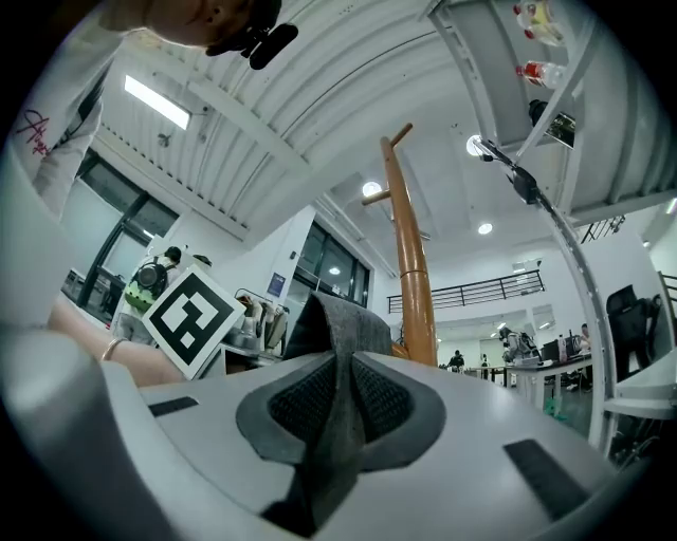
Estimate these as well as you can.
Input: I want to know how far the pole at pixel (412, 280) is from the camera. Answer in a sentence. Answer None if you can't see it.
Output: That's 0.15 metres.
